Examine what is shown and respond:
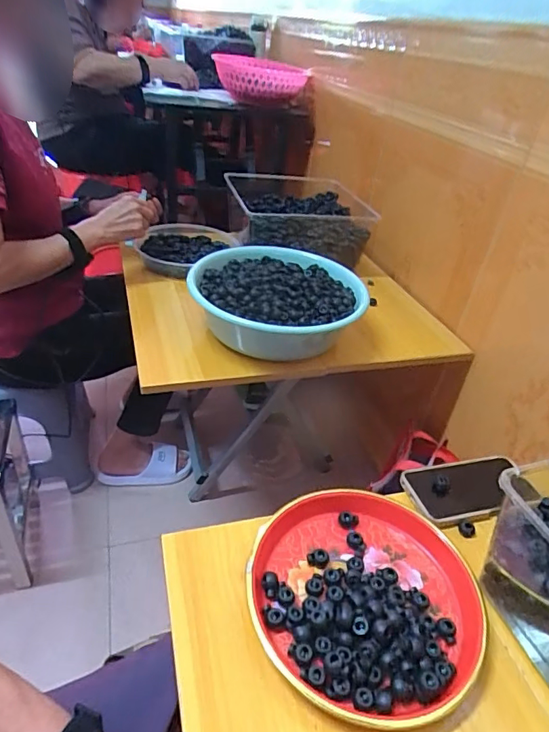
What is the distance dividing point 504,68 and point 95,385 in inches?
42.73

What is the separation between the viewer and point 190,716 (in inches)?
15.07

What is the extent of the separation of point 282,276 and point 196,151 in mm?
579

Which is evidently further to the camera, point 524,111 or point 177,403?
point 177,403

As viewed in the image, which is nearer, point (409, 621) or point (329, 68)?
point (409, 621)

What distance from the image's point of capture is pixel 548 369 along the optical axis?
688 millimetres

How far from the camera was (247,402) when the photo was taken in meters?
1.326

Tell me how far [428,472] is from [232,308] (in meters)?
0.348

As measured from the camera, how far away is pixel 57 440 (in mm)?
953

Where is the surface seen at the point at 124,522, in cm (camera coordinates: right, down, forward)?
(-31.9, 33.3, 102.2)

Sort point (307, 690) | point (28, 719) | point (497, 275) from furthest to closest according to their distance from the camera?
point (497, 275)
point (307, 690)
point (28, 719)

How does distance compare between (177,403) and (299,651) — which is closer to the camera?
(299,651)

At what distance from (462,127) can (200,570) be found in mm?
703

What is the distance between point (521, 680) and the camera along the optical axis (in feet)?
1.379

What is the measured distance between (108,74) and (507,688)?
1080 millimetres

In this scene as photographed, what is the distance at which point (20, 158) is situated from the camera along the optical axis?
646mm

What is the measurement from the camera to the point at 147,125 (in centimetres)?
116.1

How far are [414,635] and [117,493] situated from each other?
802 millimetres

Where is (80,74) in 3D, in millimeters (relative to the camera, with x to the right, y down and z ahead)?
(-388, -582, 949)

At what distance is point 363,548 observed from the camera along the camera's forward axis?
498 millimetres

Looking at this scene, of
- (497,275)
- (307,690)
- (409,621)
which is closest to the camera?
(307,690)

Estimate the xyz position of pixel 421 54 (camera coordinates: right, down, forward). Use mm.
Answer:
(237, -503, 763)

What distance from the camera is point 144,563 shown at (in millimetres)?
975
